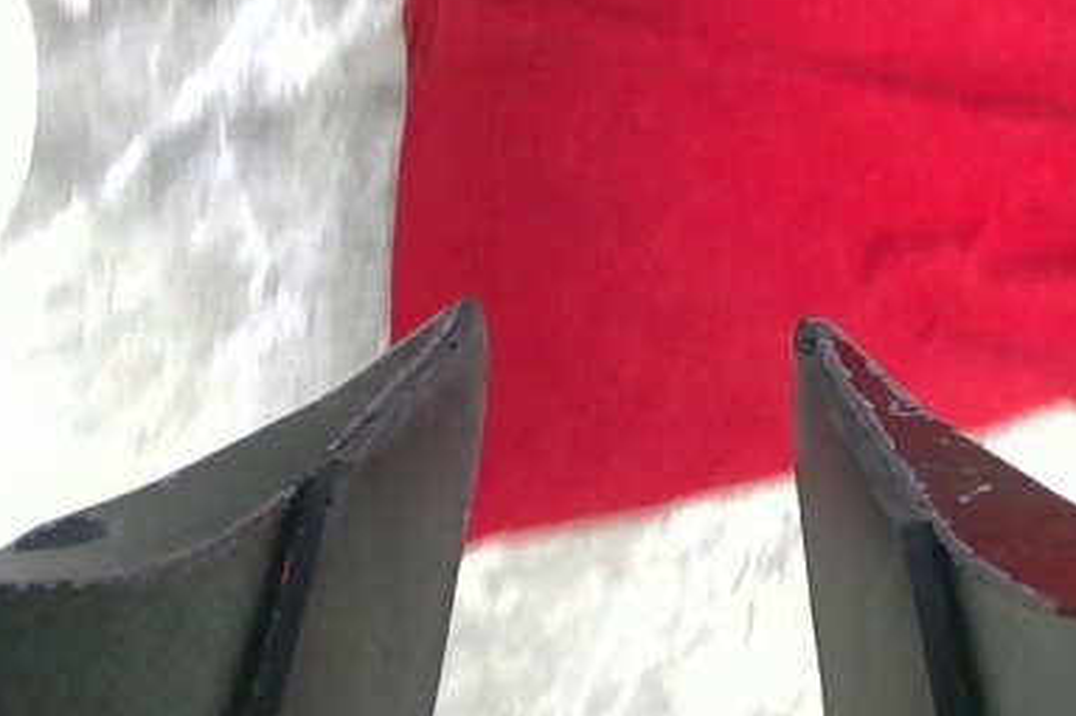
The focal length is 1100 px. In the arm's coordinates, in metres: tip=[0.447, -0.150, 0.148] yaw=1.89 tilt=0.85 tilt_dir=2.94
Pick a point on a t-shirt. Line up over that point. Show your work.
T-shirt: pixel (911, 35)
Spot straight below the gripper: (385, 198)
Gap right in the image ≈ 0.154 m
Gap up in the image ≈ 0.040 m
Image right, in the arm's axes = (cos(yaw), sin(yaw)) = (cos(1.89), sin(1.89)) = (-0.314, 0.949)
Image up, in the arm's axes = (-sin(yaw), cos(yaw)) = (-0.949, -0.314)
Move = gap right × image right + gap up × image up = 0.154 × (-0.314, 0.949) + 0.040 × (-0.949, -0.314) = (-0.086, 0.134) m
Target = tip + move = (0.447, -0.150) + (-0.086, 0.134) = (0.361, -0.016) m
Length of the move = √((-0.086)² + 0.134²) = 0.159 m
Already lined up (within 0.02 m)? 0.159 ≥ 0.02, so no
